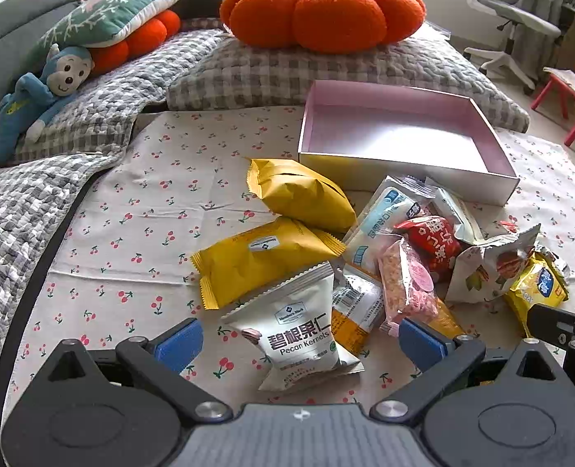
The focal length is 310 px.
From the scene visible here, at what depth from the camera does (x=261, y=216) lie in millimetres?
321

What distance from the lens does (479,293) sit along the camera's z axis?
212mm

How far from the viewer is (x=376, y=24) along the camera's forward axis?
364 millimetres

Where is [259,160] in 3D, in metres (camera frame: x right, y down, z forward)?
(-0.025, -0.065, 0.267)

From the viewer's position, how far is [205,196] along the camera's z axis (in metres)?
0.346

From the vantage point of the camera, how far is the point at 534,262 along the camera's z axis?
0.754 feet

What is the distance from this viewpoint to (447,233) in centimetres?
23.4

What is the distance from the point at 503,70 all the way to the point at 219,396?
2.237 metres

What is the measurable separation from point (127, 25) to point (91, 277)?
0.525 metres

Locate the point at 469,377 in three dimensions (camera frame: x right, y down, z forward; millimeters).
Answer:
(55, 44, 74)

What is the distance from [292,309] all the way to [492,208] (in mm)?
271

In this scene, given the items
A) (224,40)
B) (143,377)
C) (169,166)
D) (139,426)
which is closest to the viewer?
(139,426)

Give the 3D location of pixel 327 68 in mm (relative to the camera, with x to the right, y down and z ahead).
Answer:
(60, -262, 434)

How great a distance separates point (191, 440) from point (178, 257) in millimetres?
265

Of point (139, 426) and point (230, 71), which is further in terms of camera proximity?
point (230, 71)

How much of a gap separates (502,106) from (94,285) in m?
0.658

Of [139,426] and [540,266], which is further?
[540,266]

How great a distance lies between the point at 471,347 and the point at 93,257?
360mm

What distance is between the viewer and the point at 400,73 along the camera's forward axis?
42.1cm

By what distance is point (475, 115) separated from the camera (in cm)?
37.2

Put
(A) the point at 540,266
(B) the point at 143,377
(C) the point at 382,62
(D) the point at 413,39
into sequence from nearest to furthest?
(B) the point at 143,377, (A) the point at 540,266, (C) the point at 382,62, (D) the point at 413,39

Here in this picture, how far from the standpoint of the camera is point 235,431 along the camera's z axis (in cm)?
5.1

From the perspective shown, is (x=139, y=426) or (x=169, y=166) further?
(x=169, y=166)
